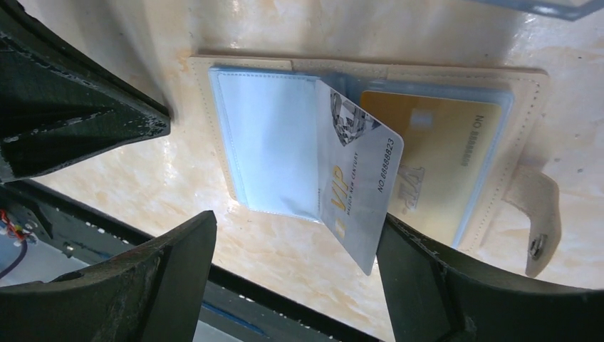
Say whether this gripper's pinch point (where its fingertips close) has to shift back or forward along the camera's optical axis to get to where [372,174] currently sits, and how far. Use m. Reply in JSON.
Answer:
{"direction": "back", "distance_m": 0.028}

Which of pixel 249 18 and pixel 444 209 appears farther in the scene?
pixel 444 209

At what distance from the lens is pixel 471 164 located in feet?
0.47

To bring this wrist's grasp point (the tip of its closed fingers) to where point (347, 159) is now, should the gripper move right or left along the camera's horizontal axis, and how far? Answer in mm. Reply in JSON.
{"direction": "right", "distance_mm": 24}

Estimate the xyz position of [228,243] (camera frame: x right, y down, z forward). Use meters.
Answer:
(-0.065, 0.062, 0.271)

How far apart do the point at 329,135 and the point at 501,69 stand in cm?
7.2

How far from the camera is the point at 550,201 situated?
12.6 cm

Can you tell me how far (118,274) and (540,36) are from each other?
0.15 metres

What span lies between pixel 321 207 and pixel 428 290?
0.310 ft

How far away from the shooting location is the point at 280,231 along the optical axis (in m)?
0.23

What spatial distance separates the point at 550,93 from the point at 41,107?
0.22 metres

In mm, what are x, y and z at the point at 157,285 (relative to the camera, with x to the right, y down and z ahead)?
(-41, 32, 86)

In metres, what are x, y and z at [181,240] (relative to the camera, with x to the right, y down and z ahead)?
(-0.041, 0.023, 0.103)

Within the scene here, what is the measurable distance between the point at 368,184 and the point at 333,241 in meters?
0.10

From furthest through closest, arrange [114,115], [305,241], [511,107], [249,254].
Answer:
[249,254], [305,241], [114,115], [511,107]

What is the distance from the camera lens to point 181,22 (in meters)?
0.15

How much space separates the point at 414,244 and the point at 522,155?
7.5cm

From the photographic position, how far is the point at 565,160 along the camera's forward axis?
0.419 ft

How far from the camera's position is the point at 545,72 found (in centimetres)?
11.1

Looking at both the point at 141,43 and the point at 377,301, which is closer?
the point at 141,43

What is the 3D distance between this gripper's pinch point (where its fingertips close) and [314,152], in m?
0.04

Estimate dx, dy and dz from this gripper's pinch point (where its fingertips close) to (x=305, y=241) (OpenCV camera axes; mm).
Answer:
(7, 30, 79)

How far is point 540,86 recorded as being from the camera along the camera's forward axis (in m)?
0.11

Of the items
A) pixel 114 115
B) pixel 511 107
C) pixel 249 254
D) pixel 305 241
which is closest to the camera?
pixel 511 107

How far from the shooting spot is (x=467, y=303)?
6.6 cm

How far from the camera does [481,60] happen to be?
117 millimetres

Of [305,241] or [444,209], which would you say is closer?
[444,209]
